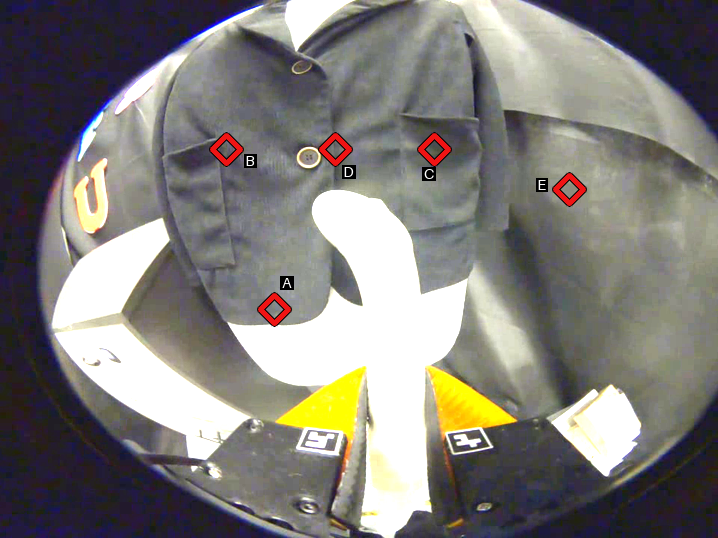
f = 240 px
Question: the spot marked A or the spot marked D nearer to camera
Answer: The spot marked D

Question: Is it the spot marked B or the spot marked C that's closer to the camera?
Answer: The spot marked B

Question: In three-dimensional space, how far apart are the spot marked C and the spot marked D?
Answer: About 97 millimetres

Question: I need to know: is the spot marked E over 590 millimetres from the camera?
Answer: No

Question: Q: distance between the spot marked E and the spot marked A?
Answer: About 571 millimetres

